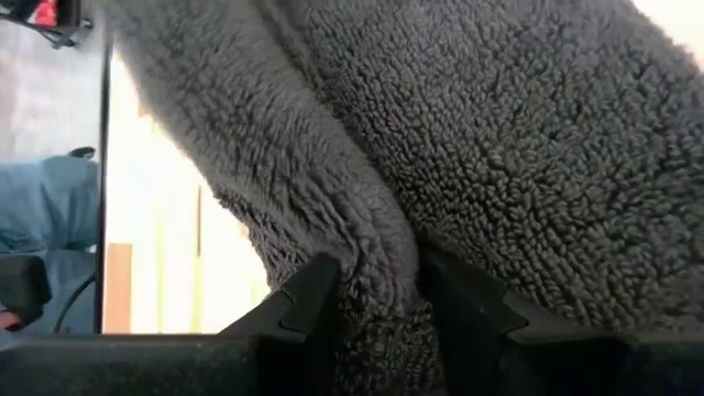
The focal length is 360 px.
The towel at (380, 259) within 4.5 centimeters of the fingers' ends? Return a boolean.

true

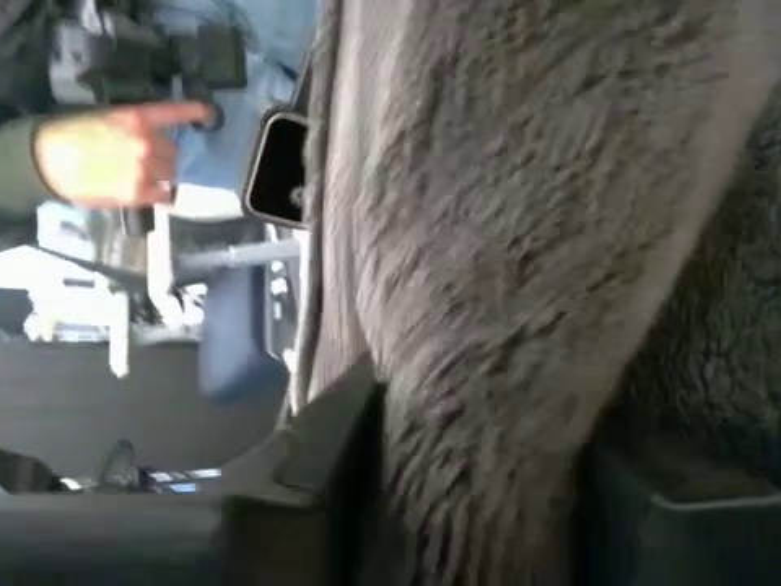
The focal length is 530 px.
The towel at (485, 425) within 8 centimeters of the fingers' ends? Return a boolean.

true

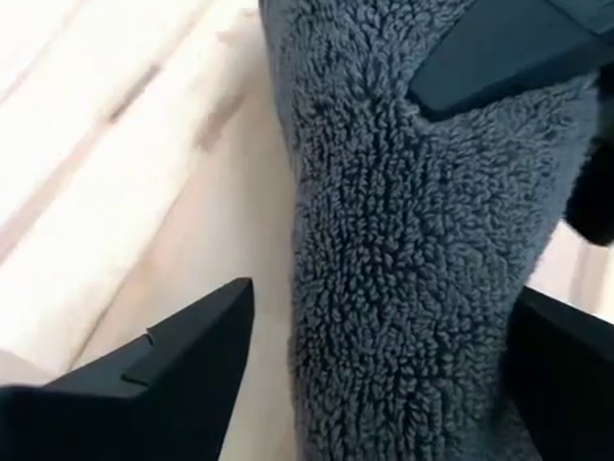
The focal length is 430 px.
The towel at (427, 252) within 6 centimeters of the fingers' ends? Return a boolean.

true

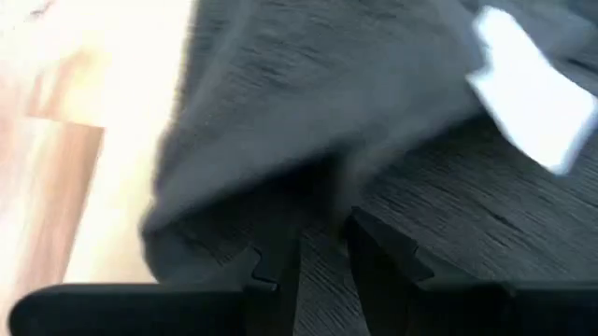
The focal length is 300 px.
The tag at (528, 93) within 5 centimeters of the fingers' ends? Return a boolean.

false

